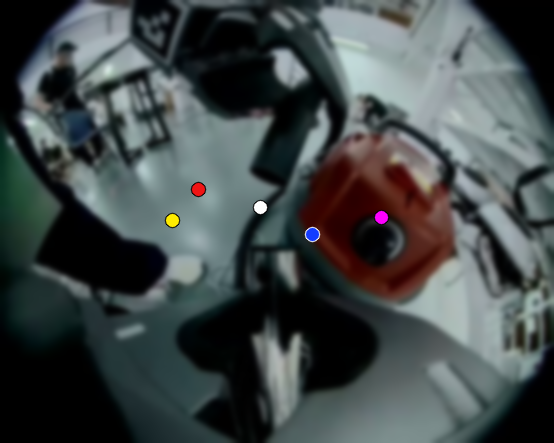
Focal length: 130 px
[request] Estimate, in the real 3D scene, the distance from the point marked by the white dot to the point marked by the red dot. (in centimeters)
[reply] My estimate is 38.1 cm.
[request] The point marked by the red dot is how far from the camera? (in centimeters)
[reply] The camera is 64.8 cm from the point marked by the red dot.
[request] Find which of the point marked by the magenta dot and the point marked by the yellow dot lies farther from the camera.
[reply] The point marked by the yellow dot, it's more distant.
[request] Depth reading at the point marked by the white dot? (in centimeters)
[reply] Depth: 57.0 cm.
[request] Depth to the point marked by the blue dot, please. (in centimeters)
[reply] 13.9 cm from the camera.
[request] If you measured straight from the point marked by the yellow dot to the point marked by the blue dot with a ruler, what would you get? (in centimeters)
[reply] About 65.2 cm, straight-line.
